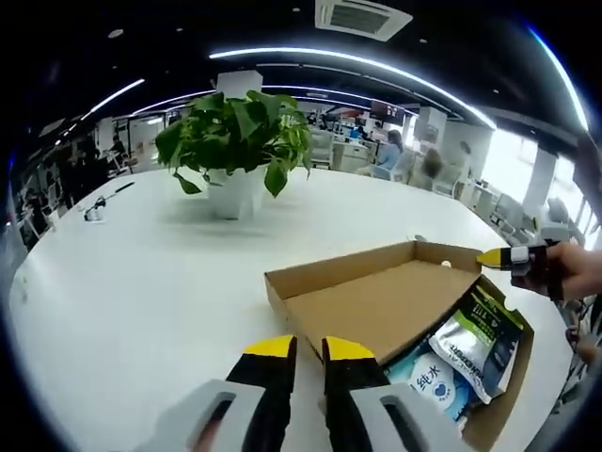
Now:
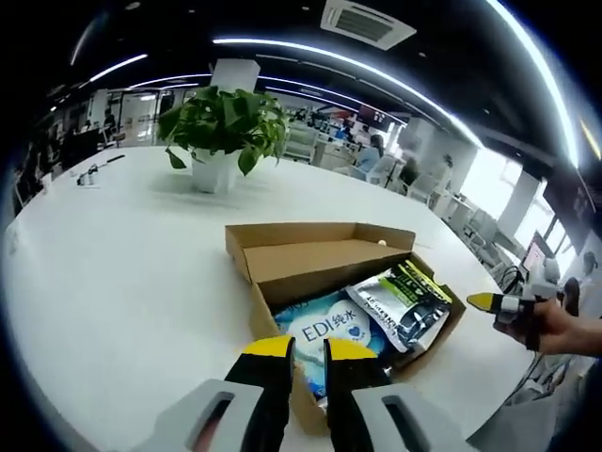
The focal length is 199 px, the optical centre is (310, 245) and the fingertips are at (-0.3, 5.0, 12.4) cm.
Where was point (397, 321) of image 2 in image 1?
[481, 368]
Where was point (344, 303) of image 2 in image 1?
[427, 357]
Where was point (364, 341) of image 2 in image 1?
[450, 398]
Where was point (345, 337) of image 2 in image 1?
[431, 399]
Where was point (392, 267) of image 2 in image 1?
[466, 299]
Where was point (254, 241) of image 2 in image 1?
[300, 288]
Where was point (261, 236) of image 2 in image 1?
[307, 280]
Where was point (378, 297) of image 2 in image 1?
[460, 342]
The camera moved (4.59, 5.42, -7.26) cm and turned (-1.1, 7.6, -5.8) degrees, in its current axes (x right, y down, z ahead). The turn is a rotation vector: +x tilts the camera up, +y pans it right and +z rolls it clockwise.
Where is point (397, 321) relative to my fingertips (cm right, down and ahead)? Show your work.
Match in image 1: (481, 368)
Lens distortion: too large to triangulate
Depth ≈ 22.3 cm
Right of the camera ≈ 11.2 cm
Down from the camera ≈ 9.7 cm
From the fingertips = (right, down, depth) − fingertips = (11.2, 9.7, 22.3) − (-0.3, 5.0, 12.4) = (11.5, 4.7, 9.9) cm
Would closing now pinch that exact spot? no
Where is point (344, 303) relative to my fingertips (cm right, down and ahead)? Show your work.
Match in image 1: (427, 357)
Lens distortion: too large to triangulate
Depth ≈ 25.3 cm
Right of the camera ≈ 4.6 cm
Down from the camera ≈ 7.7 cm
From the fingertips = (right, down, depth) − fingertips = (4.6, 7.7, 25.3) − (-0.3, 5.0, 12.4) = (4.9, 2.7, 12.9) cm
Would closing now pinch that exact spot? no
